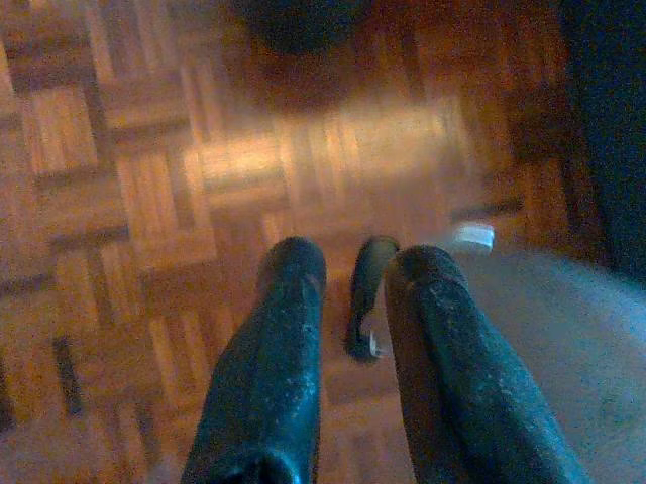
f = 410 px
measured distance the surface at 493,94 to the surface at 86,376 - 777 mm.
estimated 3D distance, the surface at 222,95 to the surface at 82,218 - 285 mm.
depth at the parquet at pixel 151,203 - 618 mm.
